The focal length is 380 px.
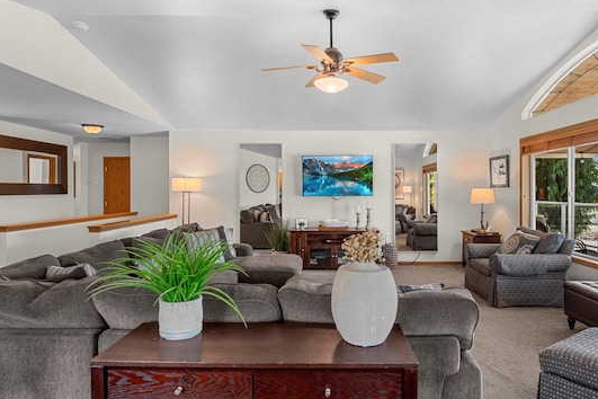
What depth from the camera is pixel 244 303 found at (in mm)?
1721

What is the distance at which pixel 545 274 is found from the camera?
13.3 ft

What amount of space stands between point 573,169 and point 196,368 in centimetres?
502

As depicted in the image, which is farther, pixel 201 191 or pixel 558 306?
pixel 201 191

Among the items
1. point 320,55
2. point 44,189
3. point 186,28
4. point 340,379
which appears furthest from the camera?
point 44,189

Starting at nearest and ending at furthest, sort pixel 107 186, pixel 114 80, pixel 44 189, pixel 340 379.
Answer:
pixel 340 379 < pixel 114 80 < pixel 44 189 < pixel 107 186

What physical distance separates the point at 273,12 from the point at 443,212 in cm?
453

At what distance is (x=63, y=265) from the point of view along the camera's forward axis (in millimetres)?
2645

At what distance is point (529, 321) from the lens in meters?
3.68

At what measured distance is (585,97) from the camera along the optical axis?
4.10 metres

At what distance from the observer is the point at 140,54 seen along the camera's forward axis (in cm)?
432

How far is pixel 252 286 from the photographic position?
5.89ft

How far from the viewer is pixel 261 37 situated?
396 centimetres

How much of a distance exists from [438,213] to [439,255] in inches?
28.8

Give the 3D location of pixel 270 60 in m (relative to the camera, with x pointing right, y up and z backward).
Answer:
(-0.32, 1.61, -4.42)

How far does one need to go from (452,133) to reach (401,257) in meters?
2.31

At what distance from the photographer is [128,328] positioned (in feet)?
5.80

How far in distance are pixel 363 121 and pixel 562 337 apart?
13.1 feet

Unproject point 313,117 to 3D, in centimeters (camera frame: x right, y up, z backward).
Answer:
(24, 130, -606)

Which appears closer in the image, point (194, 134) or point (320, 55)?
point (320, 55)

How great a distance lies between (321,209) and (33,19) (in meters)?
4.53

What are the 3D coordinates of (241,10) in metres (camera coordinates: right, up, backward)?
(-0.48, 1.60, -3.24)

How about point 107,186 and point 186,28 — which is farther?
point 107,186
